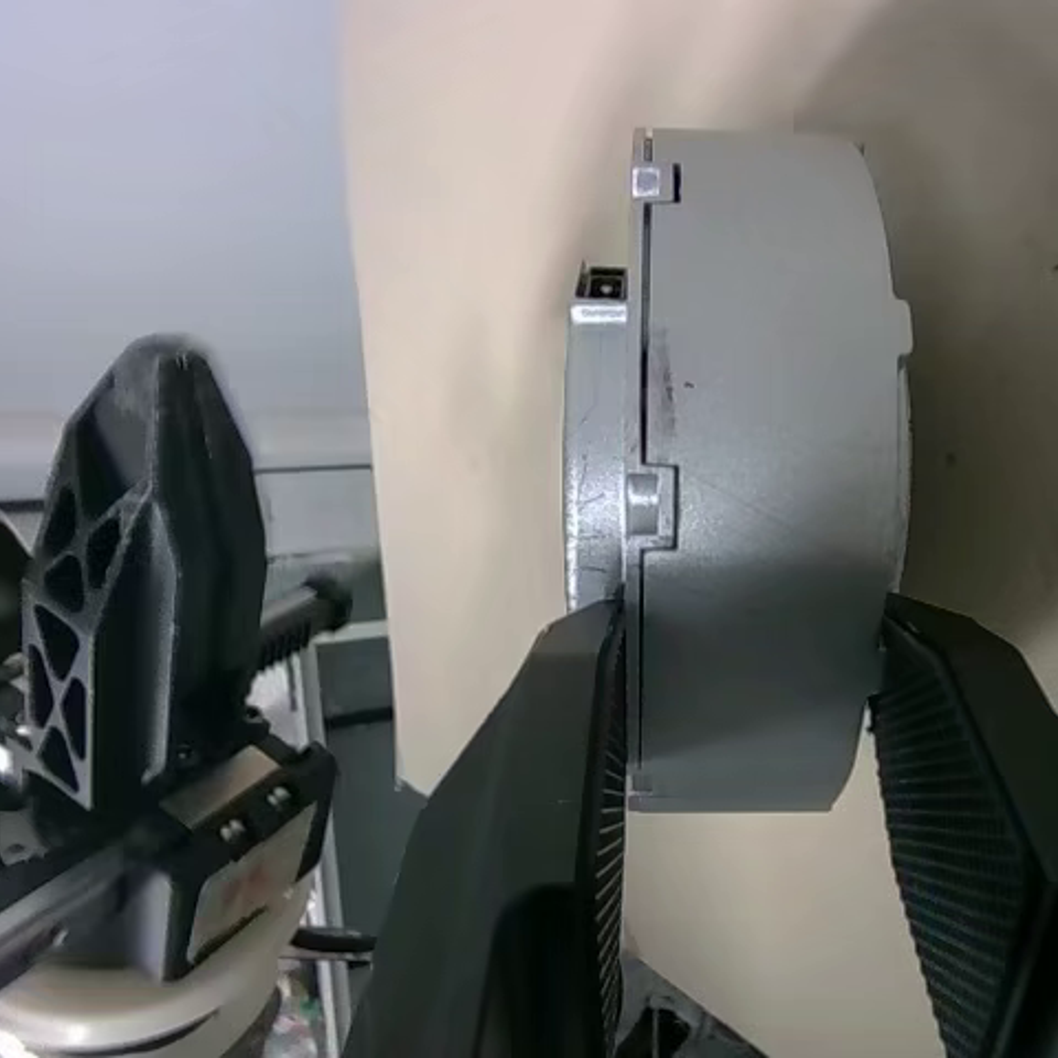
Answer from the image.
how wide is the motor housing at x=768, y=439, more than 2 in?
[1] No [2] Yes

1

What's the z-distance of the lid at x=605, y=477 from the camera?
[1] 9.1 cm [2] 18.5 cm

1

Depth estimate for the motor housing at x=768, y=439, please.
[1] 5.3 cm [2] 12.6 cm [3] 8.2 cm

3

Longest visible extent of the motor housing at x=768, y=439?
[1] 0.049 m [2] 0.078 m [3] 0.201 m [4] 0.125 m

2

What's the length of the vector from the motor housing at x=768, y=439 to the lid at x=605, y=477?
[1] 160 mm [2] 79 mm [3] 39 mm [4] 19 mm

4

